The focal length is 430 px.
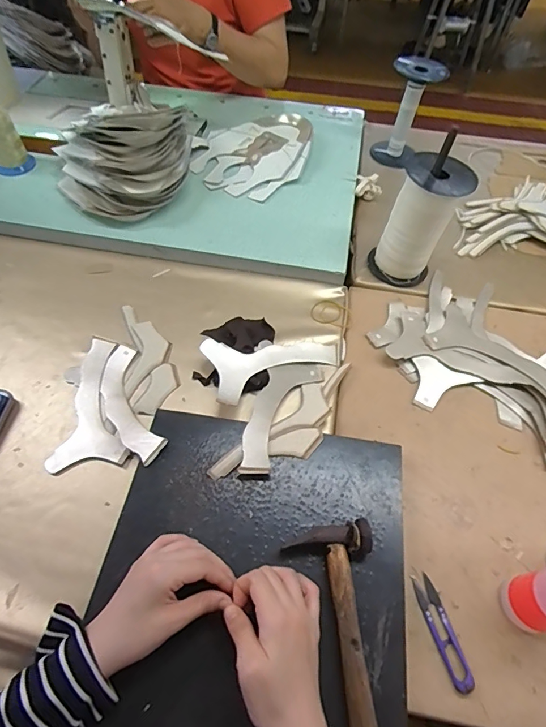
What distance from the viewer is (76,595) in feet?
1.407

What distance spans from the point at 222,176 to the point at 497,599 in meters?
0.736

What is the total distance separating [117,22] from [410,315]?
0.673 metres

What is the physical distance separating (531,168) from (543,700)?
902mm

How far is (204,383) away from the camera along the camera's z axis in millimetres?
569

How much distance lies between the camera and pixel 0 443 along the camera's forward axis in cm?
50.7

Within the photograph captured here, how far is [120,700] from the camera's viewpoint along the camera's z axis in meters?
0.364

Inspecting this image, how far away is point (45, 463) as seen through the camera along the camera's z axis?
19.59 inches

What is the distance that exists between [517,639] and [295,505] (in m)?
0.249

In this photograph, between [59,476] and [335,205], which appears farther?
[335,205]

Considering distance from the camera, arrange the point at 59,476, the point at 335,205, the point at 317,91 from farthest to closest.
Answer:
the point at 317,91 → the point at 335,205 → the point at 59,476

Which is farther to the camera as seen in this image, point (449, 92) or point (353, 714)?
point (449, 92)

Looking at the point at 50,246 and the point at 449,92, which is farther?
the point at 449,92

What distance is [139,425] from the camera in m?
0.521

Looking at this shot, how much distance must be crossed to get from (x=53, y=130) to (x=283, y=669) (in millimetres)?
939

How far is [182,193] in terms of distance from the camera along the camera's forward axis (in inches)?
28.71

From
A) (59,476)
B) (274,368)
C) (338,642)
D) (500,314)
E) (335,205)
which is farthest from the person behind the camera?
(335,205)

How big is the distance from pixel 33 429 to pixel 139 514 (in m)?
0.182

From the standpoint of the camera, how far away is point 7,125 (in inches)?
26.91

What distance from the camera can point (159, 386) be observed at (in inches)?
22.09

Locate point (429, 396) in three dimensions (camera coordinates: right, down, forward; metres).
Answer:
(0.208, 0.044, 0.578)

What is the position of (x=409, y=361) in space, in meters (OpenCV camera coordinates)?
(0.190, -0.003, 0.603)

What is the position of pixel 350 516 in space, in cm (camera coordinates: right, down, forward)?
(8.3, 16.3, 46.2)
